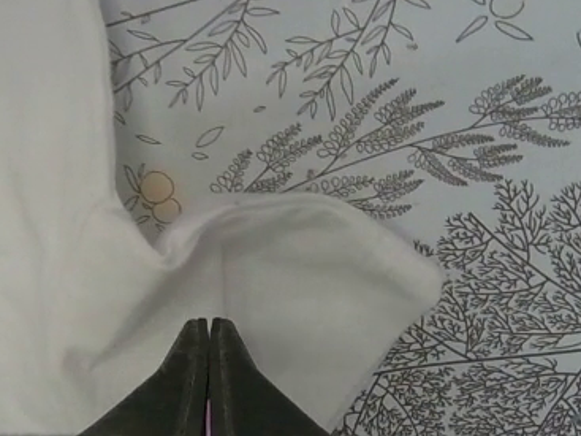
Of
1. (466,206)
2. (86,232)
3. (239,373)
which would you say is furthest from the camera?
(466,206)

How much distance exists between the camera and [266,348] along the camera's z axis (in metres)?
0.19

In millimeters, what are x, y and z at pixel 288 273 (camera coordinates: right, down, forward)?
(-1, 16, 182)

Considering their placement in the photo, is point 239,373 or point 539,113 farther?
point 539,113

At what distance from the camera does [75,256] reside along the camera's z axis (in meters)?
0.16

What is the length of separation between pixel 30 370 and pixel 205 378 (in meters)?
0.12

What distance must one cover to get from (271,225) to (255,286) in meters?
0.02

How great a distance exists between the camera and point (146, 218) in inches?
7.23

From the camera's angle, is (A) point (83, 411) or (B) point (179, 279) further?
(A) point (83, 411)

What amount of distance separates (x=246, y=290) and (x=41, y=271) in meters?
0.06

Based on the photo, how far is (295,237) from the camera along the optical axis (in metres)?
0.18

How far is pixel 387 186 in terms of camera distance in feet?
0.59

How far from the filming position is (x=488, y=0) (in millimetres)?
170

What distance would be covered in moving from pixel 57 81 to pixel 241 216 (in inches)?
2.64

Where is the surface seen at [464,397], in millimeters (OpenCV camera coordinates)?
(52, 54, 191)

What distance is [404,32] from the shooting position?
17.2 cm

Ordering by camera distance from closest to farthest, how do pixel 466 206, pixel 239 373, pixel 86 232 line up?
1. pixel 239 373
2. pixel 86 232
3. pixel 466 206

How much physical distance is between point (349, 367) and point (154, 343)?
0.193ft

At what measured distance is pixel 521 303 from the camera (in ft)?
0.61

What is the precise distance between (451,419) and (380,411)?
2.1cm

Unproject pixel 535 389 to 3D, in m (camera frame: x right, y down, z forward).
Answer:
(0.072, 0.051, 0.190)

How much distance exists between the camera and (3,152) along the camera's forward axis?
18.1 cm

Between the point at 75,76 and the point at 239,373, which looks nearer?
the point at 239,373
